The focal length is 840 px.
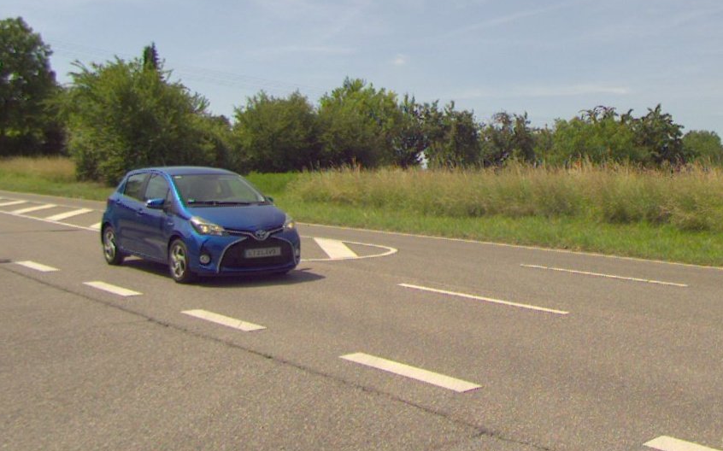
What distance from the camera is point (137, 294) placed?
10.2 metres

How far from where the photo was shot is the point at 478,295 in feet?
32.2

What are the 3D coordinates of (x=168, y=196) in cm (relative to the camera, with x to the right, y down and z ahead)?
(-276, -41, 1250)

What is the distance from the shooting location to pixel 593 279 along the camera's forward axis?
35.9 ft

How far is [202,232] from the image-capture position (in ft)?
39.0

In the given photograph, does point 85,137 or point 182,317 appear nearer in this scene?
point 182,317

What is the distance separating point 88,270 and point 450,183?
12536mm

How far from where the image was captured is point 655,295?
9.62 metres

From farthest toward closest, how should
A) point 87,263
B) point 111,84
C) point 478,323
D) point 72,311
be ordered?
point 111,84
point 87,263
point 72,311
point 478,323

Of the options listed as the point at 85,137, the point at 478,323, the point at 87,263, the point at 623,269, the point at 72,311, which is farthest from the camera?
the point at 85,137

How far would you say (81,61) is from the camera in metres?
40.1

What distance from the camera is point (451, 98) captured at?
56.9 m

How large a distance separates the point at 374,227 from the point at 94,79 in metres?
23.5

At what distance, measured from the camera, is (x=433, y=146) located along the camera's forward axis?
60.5 meters

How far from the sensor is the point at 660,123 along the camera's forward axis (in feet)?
237

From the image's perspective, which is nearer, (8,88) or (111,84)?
(111,84)

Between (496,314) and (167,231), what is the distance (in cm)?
530

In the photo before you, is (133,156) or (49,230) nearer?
(49,230)

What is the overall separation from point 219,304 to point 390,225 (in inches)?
463

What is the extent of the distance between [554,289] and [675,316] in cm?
193

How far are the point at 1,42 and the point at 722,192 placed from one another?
63391 millimetres

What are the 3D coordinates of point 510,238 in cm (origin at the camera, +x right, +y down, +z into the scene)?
(319, 26, 1771)

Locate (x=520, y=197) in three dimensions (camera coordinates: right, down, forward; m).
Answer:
(3.92, -0.65, 20.43)
